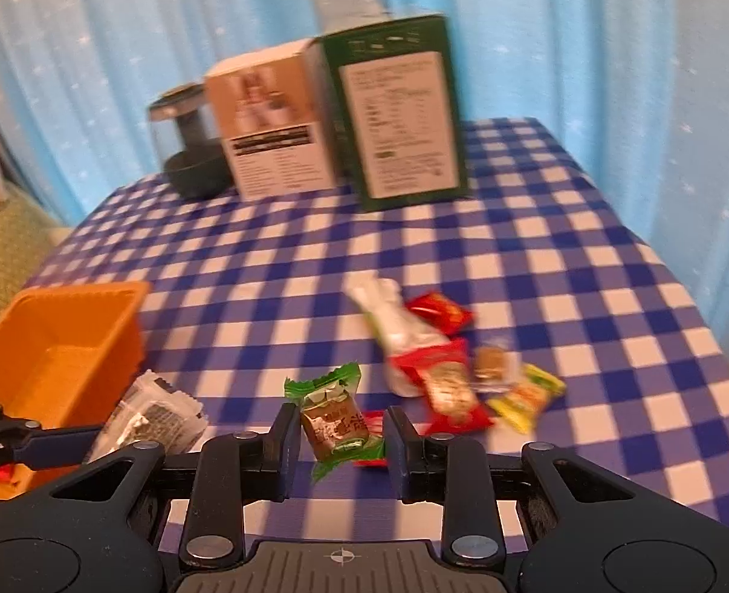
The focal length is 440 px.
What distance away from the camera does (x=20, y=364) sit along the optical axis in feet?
1.26

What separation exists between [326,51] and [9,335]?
44.3 centimetres

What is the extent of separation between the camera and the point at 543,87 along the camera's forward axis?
2.072 feet

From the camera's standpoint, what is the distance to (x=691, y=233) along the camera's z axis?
2.215ft

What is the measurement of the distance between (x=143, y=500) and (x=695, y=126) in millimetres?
835

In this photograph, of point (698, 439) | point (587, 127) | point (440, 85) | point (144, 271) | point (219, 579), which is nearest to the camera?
point (219, 579)

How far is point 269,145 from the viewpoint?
0.54 m

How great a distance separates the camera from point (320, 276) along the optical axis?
16.67 inches

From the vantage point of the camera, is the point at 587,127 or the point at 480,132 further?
the point at 587,127

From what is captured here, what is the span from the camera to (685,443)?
0.22 meters

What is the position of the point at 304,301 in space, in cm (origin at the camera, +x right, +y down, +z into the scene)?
(-5.4, 0.4, 40.2)

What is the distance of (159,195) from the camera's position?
698mm

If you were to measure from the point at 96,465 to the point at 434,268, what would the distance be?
13.73 inches

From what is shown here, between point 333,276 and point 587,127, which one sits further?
point 587,127

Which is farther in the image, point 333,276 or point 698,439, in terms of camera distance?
point 333,276

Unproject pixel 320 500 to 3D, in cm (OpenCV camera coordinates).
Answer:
(-2.6, 12.5, 25.6)

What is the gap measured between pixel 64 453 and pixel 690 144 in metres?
0.87

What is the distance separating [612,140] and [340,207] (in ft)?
1.67

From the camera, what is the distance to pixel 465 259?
1.298 ft

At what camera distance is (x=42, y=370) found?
0.40 meters

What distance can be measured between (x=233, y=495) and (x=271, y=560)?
0.062 ft

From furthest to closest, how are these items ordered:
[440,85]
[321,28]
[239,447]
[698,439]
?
[321,28] → [440,85] → [698,439] → [239,447]

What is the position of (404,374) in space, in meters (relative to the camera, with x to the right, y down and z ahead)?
(0.026, 0.051, 0.291)
